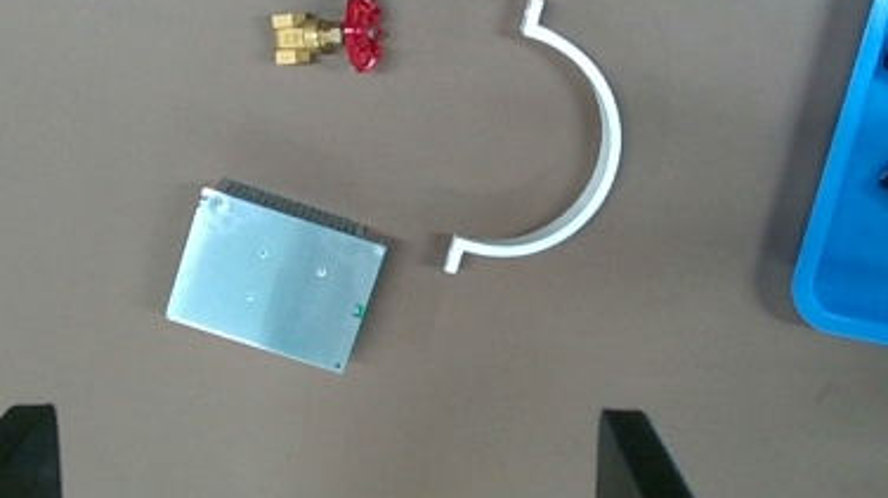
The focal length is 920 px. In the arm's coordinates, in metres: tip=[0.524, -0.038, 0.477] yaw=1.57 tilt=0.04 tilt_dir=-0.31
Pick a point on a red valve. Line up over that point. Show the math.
Red valve: pixel (364, 15)
Going straight down, the gripper lands at: (379, 115)
Error right in the picture ≈ -0.007 m
Error up in the picture ≈ 0.071 m
Picture right, in the arm's axes = (cos(yaw), sin(yaw)) = (cos(1.57), sin(1.57)) = (0.001, 1.000)
Picture up, in the arm's axes = (-sin(yaw), cos(yaw)) = (-1.000, 0.001)
Move = error right × picture right + error up × picture up = -0.007 × (0.001, 1.000) + 0.071 × (-1.000, 0.001) = (-0.071, -0.007) m
Goal = tip + move = (0.524, -0.038) + (-0.071, -0.007) = (0.453, -0.045) m
Distance to move = √((-0.071)² + (-0.007)²) = 0.071 m
Lined up to begin with (within 0.02 m)? 0.071 ≥ 0.02, so no
